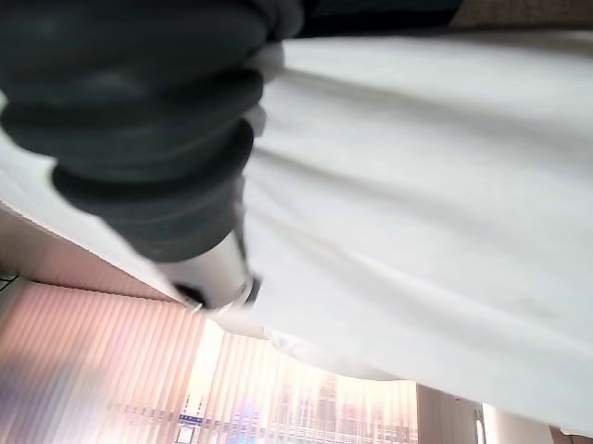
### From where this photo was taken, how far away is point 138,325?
In this image, the depth of point 138,325 is roughly 1.59 m.

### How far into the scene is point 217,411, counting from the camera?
The range from the camera to point 217,411 is 1.41 m.

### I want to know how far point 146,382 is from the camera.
The camera is separated from point 146,382 by 1.47 m.

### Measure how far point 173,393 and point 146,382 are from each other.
Going straight from point 173,393 to point 146,382 covers 0.15 m.

